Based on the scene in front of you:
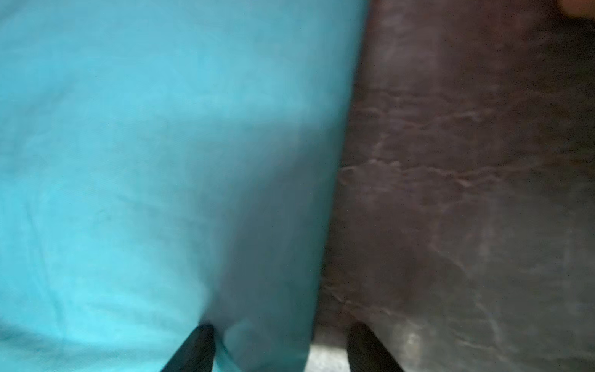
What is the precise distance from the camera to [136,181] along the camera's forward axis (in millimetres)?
87

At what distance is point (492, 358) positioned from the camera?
93 millimetres

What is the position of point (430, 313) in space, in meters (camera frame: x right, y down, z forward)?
(0.047, 0.042, 0.093)

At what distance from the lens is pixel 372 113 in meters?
0.09

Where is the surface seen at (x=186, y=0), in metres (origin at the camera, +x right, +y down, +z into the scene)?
(-0.035, -0.053, 0.079)

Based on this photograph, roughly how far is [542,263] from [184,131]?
0.12 metres

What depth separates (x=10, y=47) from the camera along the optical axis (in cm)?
8.3

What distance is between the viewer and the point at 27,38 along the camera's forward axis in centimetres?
8.2

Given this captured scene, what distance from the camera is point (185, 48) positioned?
80mm

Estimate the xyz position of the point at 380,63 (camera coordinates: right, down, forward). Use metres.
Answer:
(0.026, -0.036, 0.086)

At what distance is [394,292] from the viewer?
0.306ft

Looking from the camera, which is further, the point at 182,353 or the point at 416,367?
the point at 416,367

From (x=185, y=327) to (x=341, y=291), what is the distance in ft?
0.20

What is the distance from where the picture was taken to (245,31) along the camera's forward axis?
80 mm

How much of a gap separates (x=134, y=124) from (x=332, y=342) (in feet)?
0.34

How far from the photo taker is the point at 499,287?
91mm

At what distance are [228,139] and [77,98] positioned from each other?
5.5 cm

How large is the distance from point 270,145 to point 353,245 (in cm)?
4.4

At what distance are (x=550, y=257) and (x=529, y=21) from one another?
0.07 m
